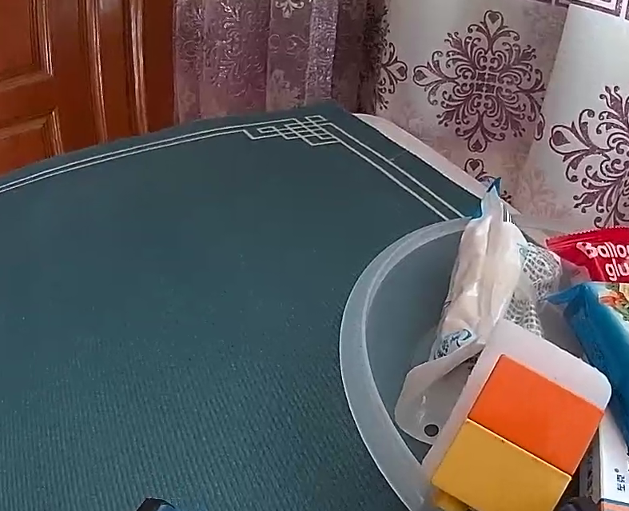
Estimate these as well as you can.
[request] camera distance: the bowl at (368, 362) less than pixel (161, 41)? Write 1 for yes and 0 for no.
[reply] 1
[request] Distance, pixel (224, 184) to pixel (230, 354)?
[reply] approximately 17.0 cm
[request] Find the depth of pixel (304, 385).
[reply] approximately 20.1 cm
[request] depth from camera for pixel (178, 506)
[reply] approximately 15.1 cm
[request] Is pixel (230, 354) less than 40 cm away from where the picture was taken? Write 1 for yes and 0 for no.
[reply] 1
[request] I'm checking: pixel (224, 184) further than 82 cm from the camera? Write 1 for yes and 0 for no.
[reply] 0
